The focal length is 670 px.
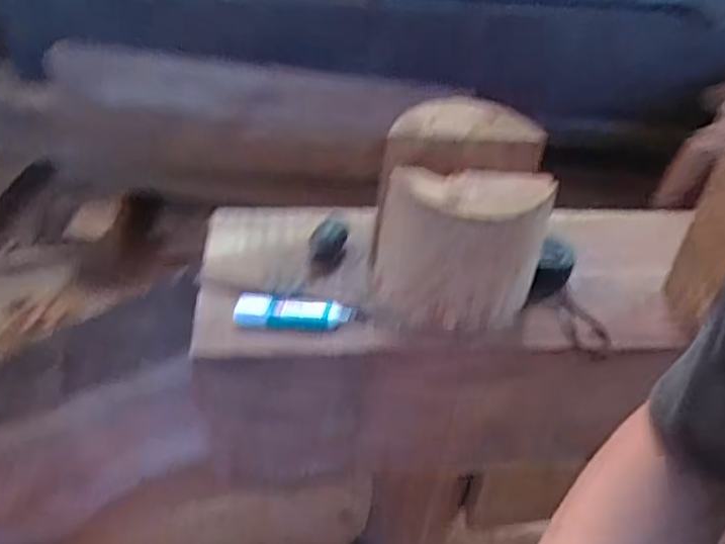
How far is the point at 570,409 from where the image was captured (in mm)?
773

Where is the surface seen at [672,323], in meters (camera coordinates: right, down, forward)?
(0.340, 0.056, 0.745)

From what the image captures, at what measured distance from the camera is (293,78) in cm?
224.2

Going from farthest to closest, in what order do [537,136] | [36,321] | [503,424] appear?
1. [36,321]
2. [503,424]
3. [537,136]

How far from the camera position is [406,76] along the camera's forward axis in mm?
2713

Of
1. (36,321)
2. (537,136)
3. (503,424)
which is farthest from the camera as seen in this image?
(36,321)

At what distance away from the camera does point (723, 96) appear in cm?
219.2

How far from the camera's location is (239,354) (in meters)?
0.67

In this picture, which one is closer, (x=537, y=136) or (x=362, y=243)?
(x=537, y=136)

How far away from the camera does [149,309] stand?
80.4 cm

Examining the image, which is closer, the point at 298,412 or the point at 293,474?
the point at 298,412

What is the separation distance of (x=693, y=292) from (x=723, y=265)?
4.8 centimetres

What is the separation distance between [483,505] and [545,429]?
205 millimetres

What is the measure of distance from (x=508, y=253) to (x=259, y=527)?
22.14 inches

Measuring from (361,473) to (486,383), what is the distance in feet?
0.75

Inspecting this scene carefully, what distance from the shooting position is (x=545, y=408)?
77.2cm

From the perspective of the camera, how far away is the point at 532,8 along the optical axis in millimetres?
2150

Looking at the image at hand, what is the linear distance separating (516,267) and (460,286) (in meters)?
0.06

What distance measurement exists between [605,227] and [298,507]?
1.802 feet

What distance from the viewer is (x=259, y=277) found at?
2.395ft

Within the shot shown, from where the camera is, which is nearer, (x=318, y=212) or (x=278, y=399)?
(x=278, y=399)

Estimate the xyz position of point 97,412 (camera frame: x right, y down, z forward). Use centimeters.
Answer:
(-34.7, 18.3, 86.7)

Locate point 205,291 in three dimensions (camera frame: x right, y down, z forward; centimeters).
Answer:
(-16.9, 2.1, 71.5)
